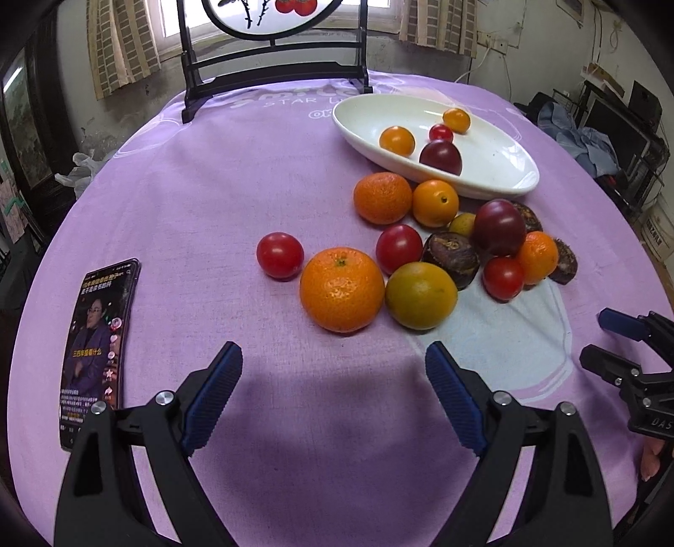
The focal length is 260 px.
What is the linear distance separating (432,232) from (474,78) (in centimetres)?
125.3

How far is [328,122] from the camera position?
0.307 meters

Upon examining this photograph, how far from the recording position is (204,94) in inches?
15.07

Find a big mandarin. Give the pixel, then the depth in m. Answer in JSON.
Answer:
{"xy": [342, 289], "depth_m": 0.122}

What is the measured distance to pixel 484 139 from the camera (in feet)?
0.955

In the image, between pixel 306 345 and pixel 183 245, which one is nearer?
pixel 306 345

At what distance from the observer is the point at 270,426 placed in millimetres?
114

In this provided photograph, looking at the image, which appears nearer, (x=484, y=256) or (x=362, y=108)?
(x=484, y=256)

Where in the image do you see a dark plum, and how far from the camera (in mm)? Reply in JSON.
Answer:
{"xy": [441, 157], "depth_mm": 190}

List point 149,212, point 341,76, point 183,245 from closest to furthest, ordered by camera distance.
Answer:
point 183,245 → point 149,212 → point 341,76

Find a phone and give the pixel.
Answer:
(98, 349)

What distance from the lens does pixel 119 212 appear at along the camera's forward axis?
0.677ft

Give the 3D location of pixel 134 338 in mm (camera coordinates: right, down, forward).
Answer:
(-137, 42, 137)

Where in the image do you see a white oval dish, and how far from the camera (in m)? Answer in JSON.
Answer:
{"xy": [497, 168], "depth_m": 0.255}

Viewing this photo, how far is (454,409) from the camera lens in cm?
7.8

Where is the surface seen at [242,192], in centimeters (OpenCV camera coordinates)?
(-8.2, -7.7, 21.6)

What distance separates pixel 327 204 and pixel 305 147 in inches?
4.19

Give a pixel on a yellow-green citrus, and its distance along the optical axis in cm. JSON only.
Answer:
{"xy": [421, 296], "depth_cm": 12.4}

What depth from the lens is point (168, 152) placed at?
0.894ft

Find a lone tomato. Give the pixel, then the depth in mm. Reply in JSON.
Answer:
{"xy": [280, 256], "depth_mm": 151}

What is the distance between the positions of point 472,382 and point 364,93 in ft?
1.586

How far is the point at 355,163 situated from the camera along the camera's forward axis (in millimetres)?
244
